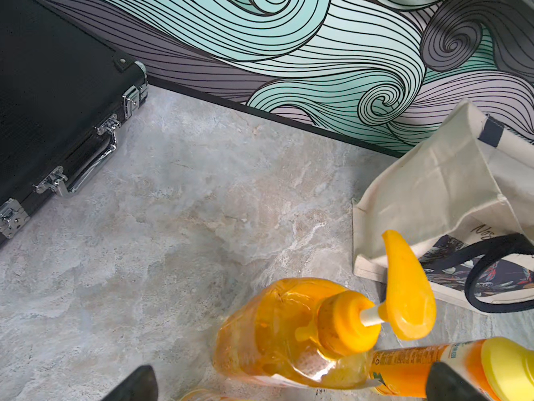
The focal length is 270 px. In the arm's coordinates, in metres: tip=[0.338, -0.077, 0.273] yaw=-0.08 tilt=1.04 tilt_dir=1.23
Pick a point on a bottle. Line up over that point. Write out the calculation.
Bottle: pixel (308, 323)
Going straight down, the gripper lands at: (197, 380)
Error right in the image ≈ 0.044 m
Error up in the image ≈ 0.030 m
Image right, in the arm's axes = (cos(yaw), sin(yaw)) = (cos(-0.08), sin(-0.08)) = (0.997, -0.080)
Image up, in the arm's axes = (-sin(yaw), cos(yaw)) = (0.080, 0.997)
Move = error right × image right + error up × image up = 0.044 × (0.997, -0.080) + 0.030 × (0.080, 0.997) = (0.046, 0.026) m
Goal = tip + move = (0.338, -0.077) + (0.046, 0.026) = (0.384, -0.051) m
Distance to move = √(0.046² + 0.026²) = 0.053 m
Lined up before moving (within 0.02 m)? 0.053 ≥ 0.02, so no
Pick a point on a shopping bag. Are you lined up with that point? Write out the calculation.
Shopping bag: pixel (474, 196)
Going straight down, the gripper lands at: (197, 380)
Error right in the image ≈ 0.237 m
Error up in the image ≈ 0.161 m
Image right, in the arm's axes = (cos(yaw), sin(yaw)) = (cos(-0.08), sin(-0.08)) = (0.997, -0.080)
Image up, in the arm's axes = (-sin(yaw), cos(yaw)) = (0.080, 0.997)
Move = error right × image right + error up × image up = 0.237 × (0.997, -0.080) + 0.161 × (0.080, 0.997) = (0.249, 0.142) m
Goal = tip + move = (0.338, -0.077) + (0.249, 0.142) = (0.587, 0.065) m
Distance to move = √(0.249² + 0.142²) = 0.287 m
Lined up (within 0.02 m)? 0.287 ≥ 0.02, so no
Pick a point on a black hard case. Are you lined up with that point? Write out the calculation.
Black hard case: pixel (18, 83)
Going straight down, the gripper lands at: (197, 380)
Error right in the image ≈ -0.243 m
Error up in the image ≈ 0.268 m
Image right, in the arm's axes = (cos(yaw), sin(yaw)) = (cos(-0.08), sin(-0.08)) = (0.997, -0.080)
Image up, in the arm's axes = (-sin(yaw), cos(yaw)) = (0.080, 0.997)
Move = error right × image right + error up × image up = -0.243 × (0.997, -0.080) + 0.268 × (0.080, 0.997) = (-0.221, 0.287) m
Goal = tip + move = (0.338, -0.077) + (-0.221, 0.287) = (0.117, 0.210) m
Distance to move = √((-0.221)² + 0.287²) = 0.362 m
Lined up (within 0.02 m)? 0.362 ≥ 0.02, so no
